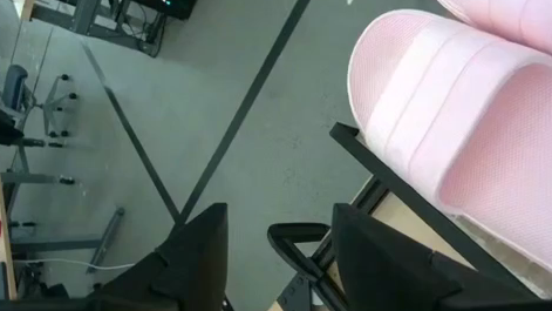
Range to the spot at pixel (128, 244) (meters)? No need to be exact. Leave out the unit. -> 2.55
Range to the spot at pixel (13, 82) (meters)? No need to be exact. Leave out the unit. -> 3.27
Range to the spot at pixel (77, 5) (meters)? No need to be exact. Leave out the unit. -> 2.13
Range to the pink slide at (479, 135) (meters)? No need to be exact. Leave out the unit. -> 0.20
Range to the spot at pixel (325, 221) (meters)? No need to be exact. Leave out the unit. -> 1.53
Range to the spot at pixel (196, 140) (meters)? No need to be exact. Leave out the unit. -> 2.15
